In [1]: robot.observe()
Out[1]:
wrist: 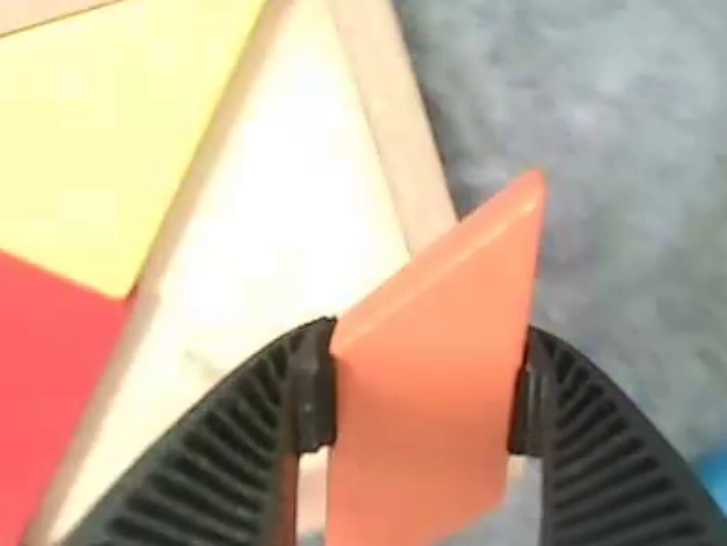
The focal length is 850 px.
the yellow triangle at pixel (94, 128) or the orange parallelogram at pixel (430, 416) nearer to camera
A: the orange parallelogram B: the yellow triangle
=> A
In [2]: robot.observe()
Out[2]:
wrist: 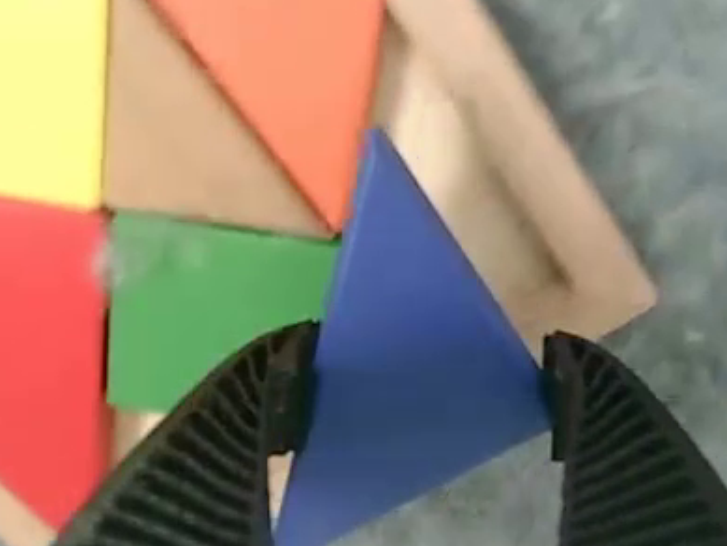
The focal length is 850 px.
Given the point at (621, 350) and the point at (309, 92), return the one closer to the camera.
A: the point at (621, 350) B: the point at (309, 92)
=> B
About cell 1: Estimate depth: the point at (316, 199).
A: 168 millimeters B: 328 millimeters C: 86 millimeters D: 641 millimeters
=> A
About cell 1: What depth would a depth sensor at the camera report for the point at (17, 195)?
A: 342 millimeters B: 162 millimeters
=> B
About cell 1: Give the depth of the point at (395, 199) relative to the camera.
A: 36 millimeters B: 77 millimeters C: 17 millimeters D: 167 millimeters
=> D
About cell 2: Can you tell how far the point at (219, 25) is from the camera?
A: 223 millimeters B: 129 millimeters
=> B
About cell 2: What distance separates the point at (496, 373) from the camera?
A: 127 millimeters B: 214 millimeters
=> A
